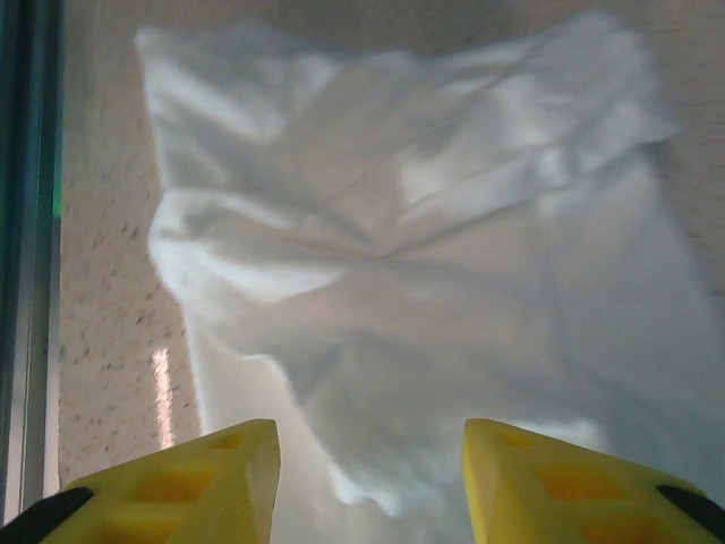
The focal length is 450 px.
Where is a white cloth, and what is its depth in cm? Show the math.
Pixel: (403, 244)
Endpoints: (173, 293), (691, 262)
Size in the image = sqrt((691 - 173)**2 + (293 - 262)**2) = 519 px
Physical size ~ 23.6 cm
Distance = focal length * physical size / size in the image = 450 * 23.6 / 519 = 20.5 cm
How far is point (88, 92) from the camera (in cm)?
24.5
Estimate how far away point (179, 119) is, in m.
0.223
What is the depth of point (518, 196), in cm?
19.2
